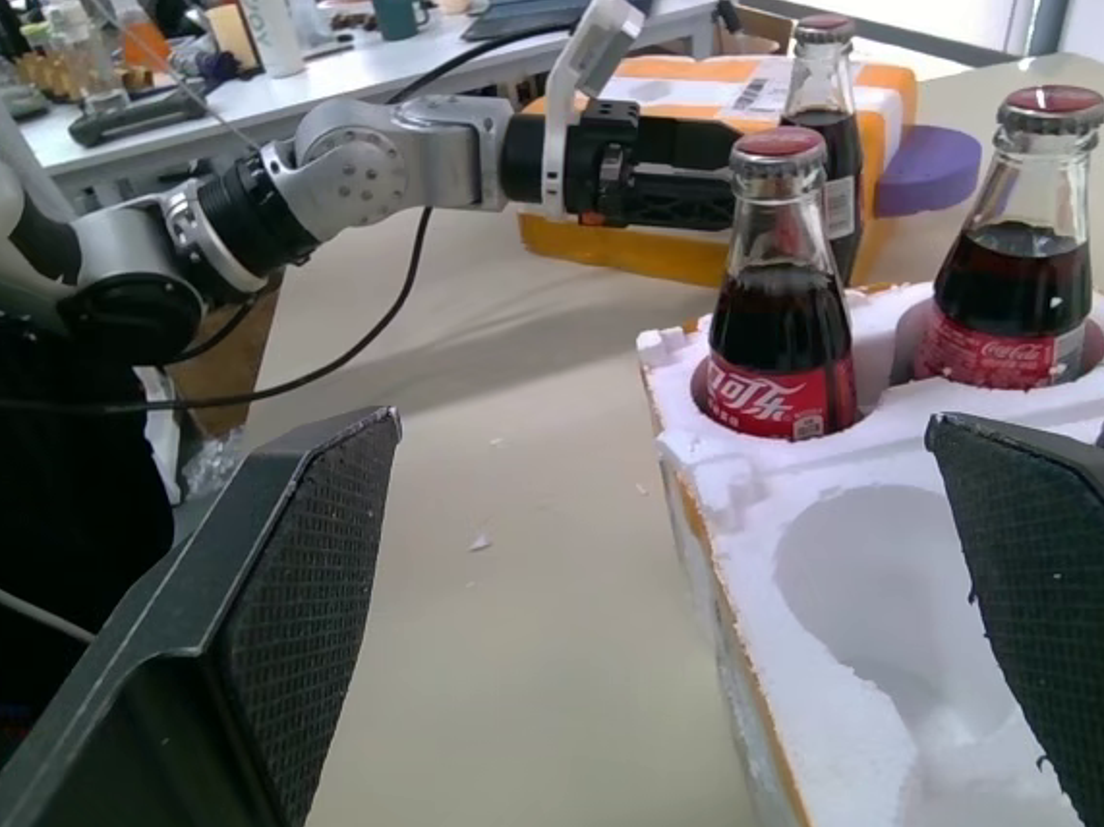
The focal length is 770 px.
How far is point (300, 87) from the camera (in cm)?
124.4
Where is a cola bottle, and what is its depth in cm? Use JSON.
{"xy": [1012, 292], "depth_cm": 24.5}
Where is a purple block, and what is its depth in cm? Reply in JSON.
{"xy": [934, 169], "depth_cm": 48.8}
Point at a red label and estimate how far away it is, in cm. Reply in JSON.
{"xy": [749, 400], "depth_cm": 25.1}
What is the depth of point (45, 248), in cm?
39.2
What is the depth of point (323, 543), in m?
0.075
